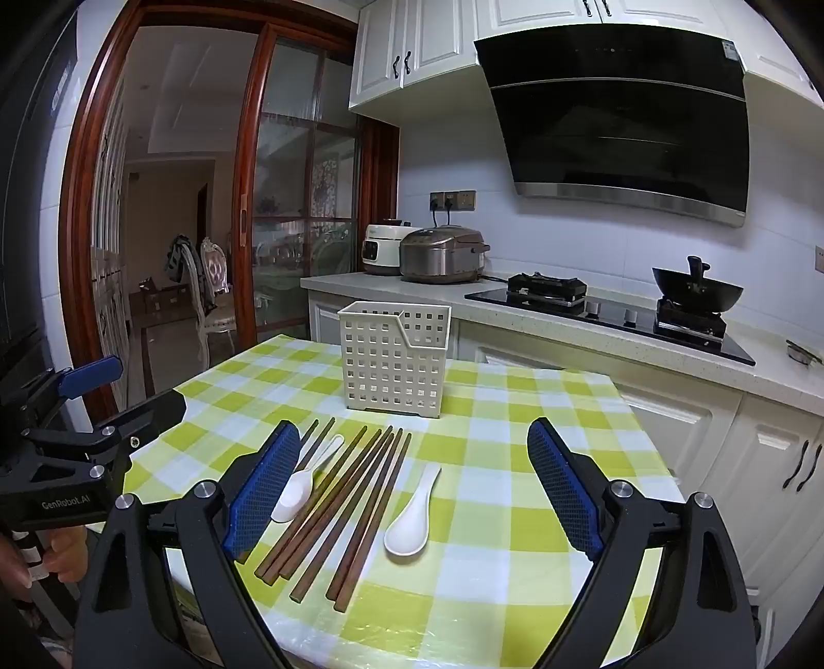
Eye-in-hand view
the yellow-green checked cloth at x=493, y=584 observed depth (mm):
196
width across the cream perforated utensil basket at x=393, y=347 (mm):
144
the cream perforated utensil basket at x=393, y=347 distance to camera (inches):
16.7
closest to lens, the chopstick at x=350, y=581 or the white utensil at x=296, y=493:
chopstick
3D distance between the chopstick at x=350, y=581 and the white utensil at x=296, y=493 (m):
0.106
